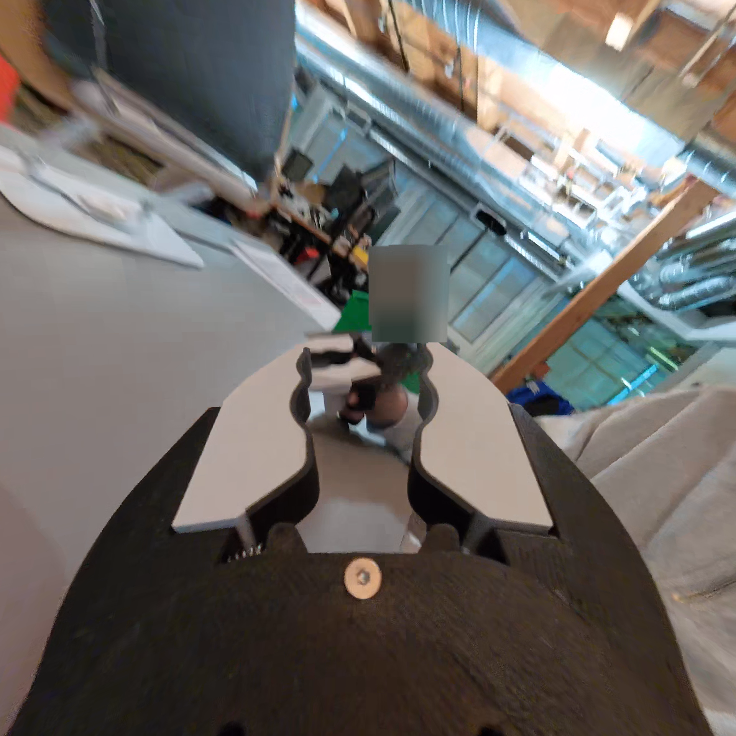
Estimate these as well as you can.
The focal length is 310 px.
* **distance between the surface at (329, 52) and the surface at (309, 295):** 639.5 centimeters
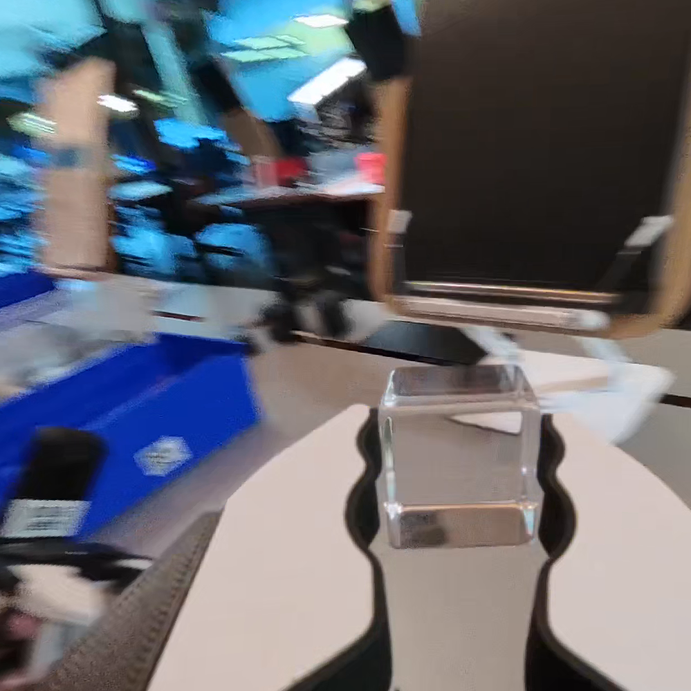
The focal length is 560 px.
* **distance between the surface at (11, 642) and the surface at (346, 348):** 60.8 centimeters
